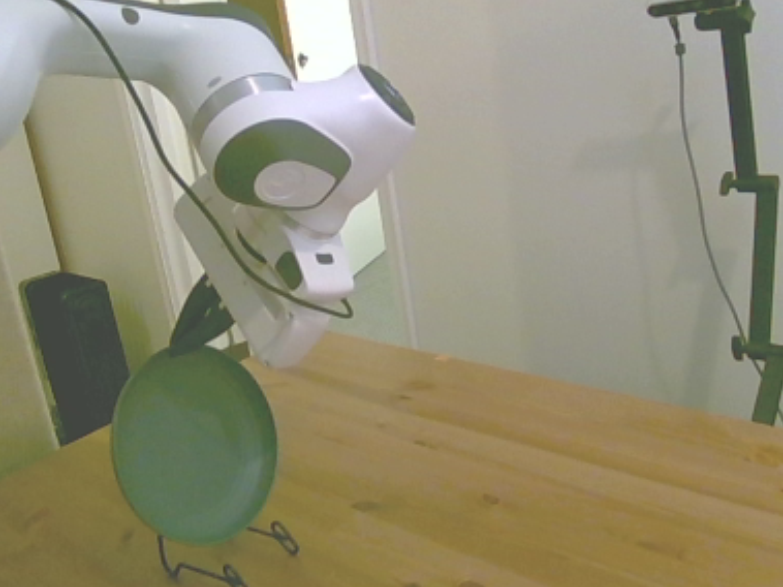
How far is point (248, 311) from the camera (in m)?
0.73
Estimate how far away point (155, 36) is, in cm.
61.2
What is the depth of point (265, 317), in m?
0.72
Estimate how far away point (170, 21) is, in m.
0.62
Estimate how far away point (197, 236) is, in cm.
77.2
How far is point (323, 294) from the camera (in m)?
0.69
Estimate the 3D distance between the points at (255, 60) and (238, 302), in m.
0.23
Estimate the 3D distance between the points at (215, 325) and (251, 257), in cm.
9.5
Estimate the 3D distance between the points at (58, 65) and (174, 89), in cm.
9.0
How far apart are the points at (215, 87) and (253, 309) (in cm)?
21.6
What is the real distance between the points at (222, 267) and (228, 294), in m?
0.03
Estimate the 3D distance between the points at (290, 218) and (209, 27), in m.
0.17
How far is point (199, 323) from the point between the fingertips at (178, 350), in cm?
5.3
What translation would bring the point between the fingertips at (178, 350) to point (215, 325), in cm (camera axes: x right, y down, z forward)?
4.7, -2.9, -3.9
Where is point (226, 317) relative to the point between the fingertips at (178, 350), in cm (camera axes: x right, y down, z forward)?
6.0, -3.8, -5.0
